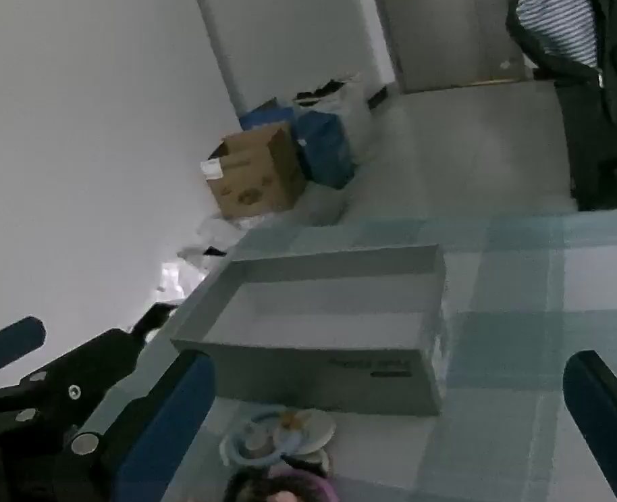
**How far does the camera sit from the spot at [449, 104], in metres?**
The spot at [449, 104] sits about 2.105 metres away.

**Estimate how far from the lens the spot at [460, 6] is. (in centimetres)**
About 202.7 centimetres.

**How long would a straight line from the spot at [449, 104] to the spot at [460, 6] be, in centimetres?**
Straight line: 64.3 centimetres.

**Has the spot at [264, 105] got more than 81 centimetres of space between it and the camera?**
yes

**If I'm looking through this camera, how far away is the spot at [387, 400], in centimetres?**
It's about 23.4 centimetres away.

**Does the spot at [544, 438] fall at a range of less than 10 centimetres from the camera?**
no

